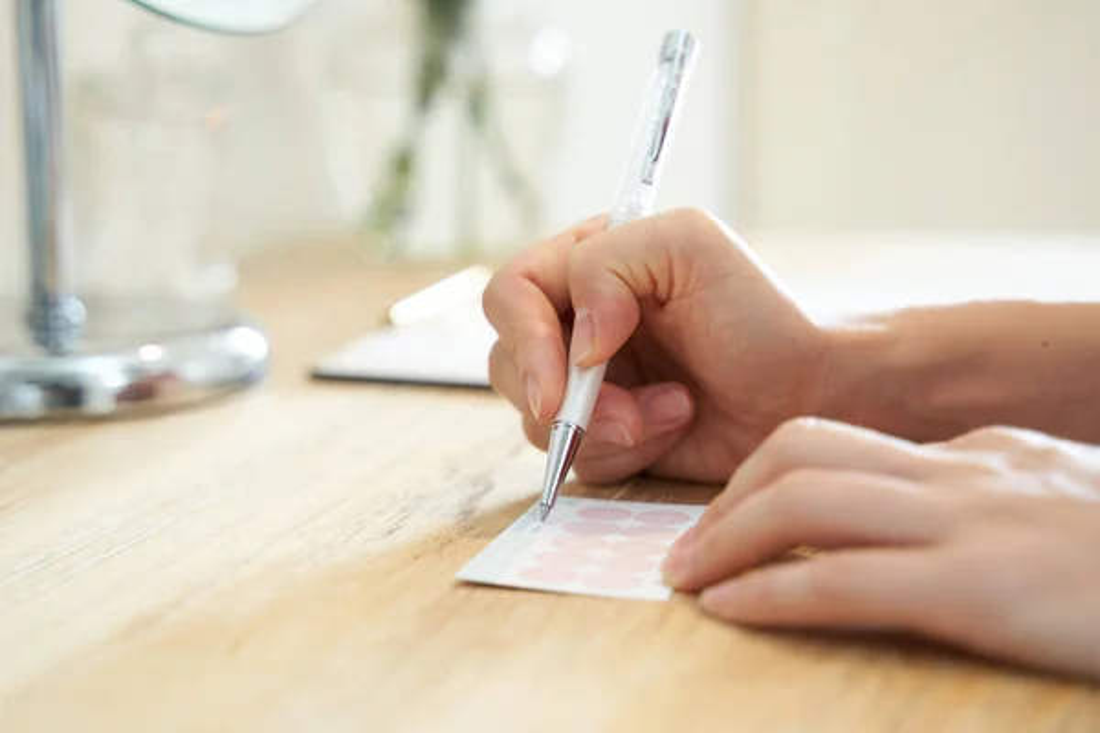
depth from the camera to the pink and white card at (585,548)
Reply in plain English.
About 57.7 cm.
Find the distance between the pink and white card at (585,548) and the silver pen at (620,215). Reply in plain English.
approx 11.5 cm
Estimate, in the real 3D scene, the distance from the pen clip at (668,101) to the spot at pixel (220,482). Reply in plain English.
My estimate is 16.4 cm.
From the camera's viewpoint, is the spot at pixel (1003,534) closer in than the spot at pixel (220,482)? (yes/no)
Yes.
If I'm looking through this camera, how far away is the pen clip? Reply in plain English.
It's 65.8 cm away.
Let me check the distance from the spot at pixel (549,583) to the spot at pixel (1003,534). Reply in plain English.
About 10.9 cm.
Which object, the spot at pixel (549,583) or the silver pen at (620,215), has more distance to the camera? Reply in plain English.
The silver pen at (620,215) is the farther one.
